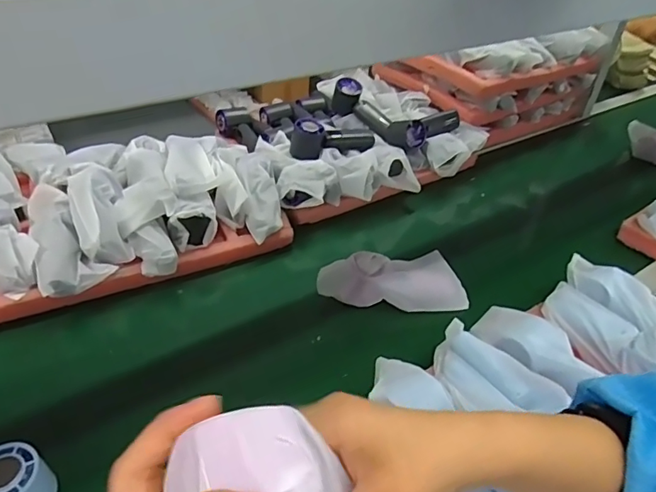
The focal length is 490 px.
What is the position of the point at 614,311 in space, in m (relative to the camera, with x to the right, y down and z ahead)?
(0.354, 0.081, 0.604)

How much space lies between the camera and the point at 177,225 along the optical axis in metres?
0.679

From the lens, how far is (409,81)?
1116 millimetres

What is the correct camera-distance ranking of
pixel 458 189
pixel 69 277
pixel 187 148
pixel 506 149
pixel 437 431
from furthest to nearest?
pixel 506 149
pixel 458 189
pixel 187 148
pixel 69 277
pixel 437 431

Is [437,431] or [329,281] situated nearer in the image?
[437,431]

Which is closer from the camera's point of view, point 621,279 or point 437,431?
point 437,431

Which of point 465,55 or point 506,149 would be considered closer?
point 465,55

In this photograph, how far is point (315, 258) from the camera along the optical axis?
851 millimetres

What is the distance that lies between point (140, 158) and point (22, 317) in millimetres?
283

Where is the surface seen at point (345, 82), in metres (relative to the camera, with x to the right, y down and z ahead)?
(0.035, -0.321, 0.959)

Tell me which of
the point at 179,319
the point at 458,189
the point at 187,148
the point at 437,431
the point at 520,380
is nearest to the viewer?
the point at 437,431

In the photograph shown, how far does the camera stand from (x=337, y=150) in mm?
855

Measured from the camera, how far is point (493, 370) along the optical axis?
0.509m

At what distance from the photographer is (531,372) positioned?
1.649ft

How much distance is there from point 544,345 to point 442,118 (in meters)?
0.511

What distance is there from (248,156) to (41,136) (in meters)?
1.925

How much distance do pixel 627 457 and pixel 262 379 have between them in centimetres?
38.3

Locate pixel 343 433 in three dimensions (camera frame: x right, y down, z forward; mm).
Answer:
(8, 100, 260)

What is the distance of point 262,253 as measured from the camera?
73.6cm

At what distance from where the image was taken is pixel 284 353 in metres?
0.606

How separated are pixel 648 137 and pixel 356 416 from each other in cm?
105.1

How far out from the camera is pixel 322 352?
601 millimetres

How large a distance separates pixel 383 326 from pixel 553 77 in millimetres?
750
